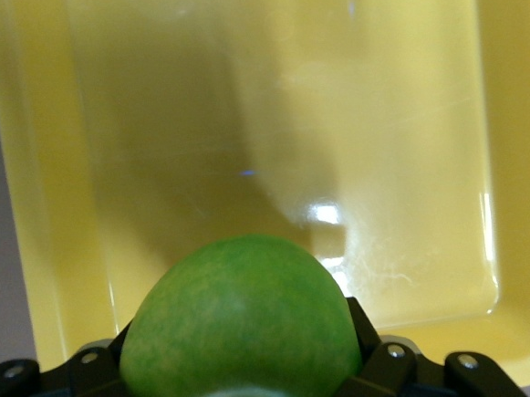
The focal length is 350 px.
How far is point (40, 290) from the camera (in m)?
0.148
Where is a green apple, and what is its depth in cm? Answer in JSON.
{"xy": [247, 318], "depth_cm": 10.1}
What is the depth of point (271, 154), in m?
0.189
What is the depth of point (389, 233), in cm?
19.5
